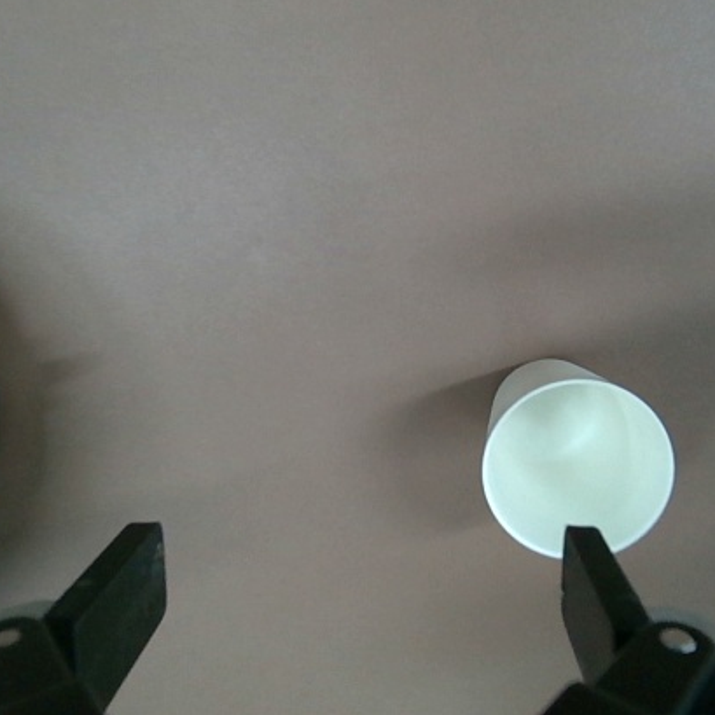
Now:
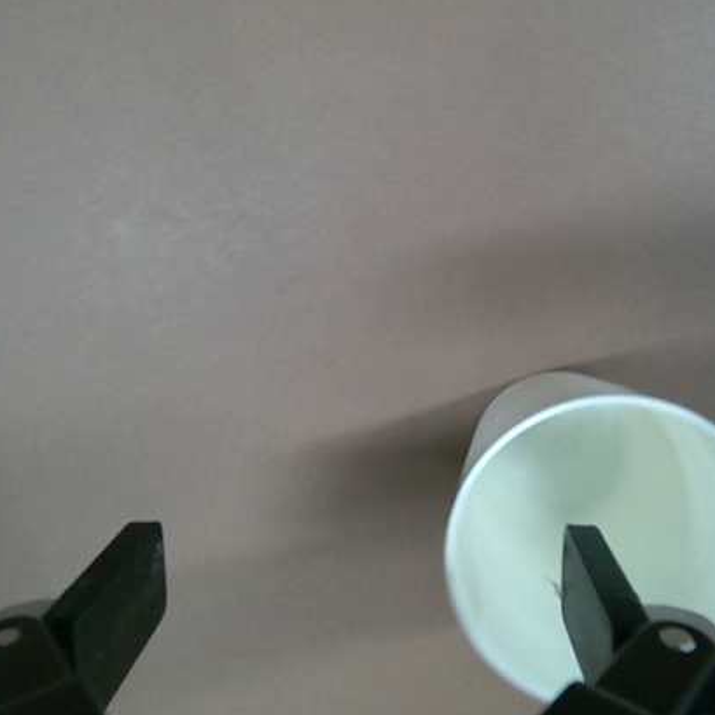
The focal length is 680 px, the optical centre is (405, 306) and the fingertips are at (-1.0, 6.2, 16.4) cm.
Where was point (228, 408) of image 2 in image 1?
[328, 378]
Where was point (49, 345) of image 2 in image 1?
[205, 333]
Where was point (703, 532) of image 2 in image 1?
[633, 468]
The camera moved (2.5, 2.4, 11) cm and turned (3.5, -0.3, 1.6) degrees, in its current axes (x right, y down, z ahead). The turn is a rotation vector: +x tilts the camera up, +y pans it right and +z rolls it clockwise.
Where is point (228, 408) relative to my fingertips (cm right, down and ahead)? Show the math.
Match in image 1: (328, 378)
Lens distortion: small
Corrected for the turn = (328, 378) rotated by (-3.5, 0.3, -1.6) degrees = (334, 422)
Parallax in x = 334 - 228 = 106 px
Pixels from centre = 334 - 405 = -71 px
Depth = (focal length · move right - pixels from centre · move ahead) / parallax = (680 · 2.5 - (-71) · 11) / 106 = (1700 - (-781)) / 106 = 2481 / 106 = 23.4 cm
Right of the camera = (x - centre x) · depth / focal length = (228 - 405) · 23.4 / 680 = -6.1 cm
Down from the camera = (y - centre y) · depth / focal length = (408 - 306) · 23.4 / 680 = 3.5 cm
From the fingertips = (right, down, depth) - fingertips = (-6.1, 3.5, 23.4) - (-1.0, 6.2, 16.4) = (-5.1, -2.7, 7.0) cm
If I closed now, would that point be between the fingertips? no
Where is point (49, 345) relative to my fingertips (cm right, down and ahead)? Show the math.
Match in image 1: (205, 333)
Lens distortion: small
Corrected for the turn = (205, 333) rotated by (-3.5, 0.3, -1.6) degrees = (209, 380)
Parallax in x = 209 - 49 = 160 px
Pixels from centre = 209 - 405 = -196 px
Depth = (focal length · move right - pixels from centre · move ahead) / parallax = (680 · 2.5 - (-196) · 11) / 160 = (1700 - (-2156)) / 160 = 3856 / 160 = 24.1 cm
Right of the camera = (x - centre x) · depth / focal length = (49 - 405) · 24.1 / 680 = -12.6 cm
Down from the camera = (y - centre y) · depth / focal length = (345 - 306) · 24.1 / 680 = 1.4 cm
From the fingertips = (right, down, depth) - fingertips = (-12.6, 1.4, 24.1) - (-1.0, 6.2, 16.4) = (-11.6, -4.8, 7.7) cm
If I closed now, would that point be between the fingertips? no
